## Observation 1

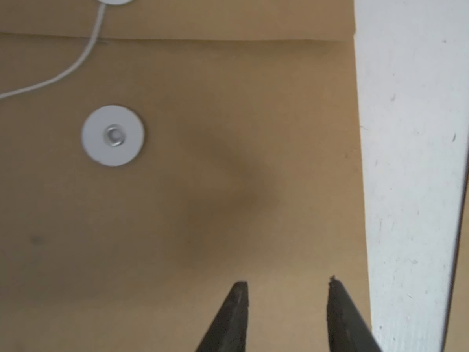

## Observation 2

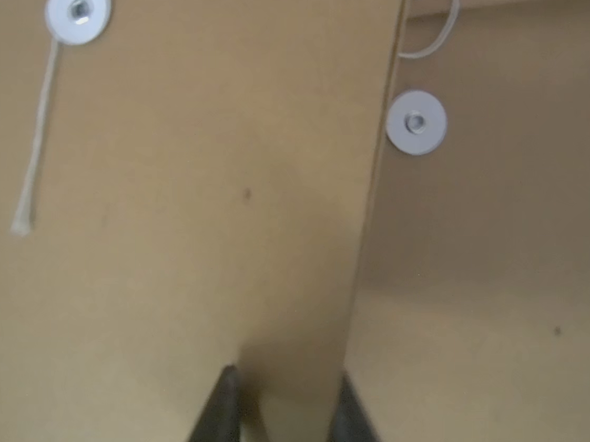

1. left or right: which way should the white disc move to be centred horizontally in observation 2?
Left.
